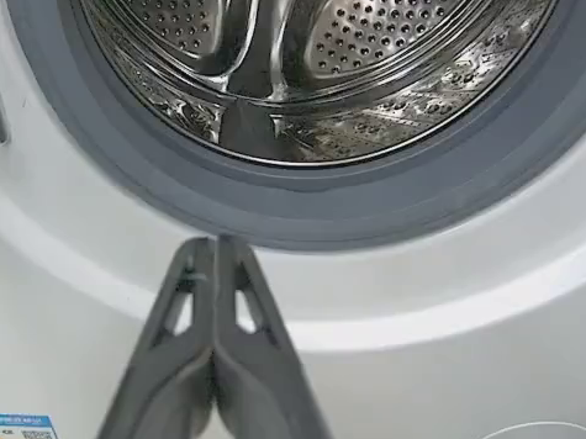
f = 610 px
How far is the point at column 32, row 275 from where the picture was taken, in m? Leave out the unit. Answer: 0.395
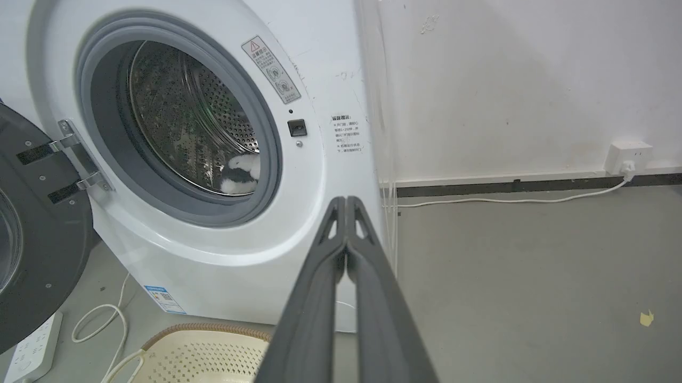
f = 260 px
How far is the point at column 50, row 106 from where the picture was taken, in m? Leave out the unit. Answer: 0.406
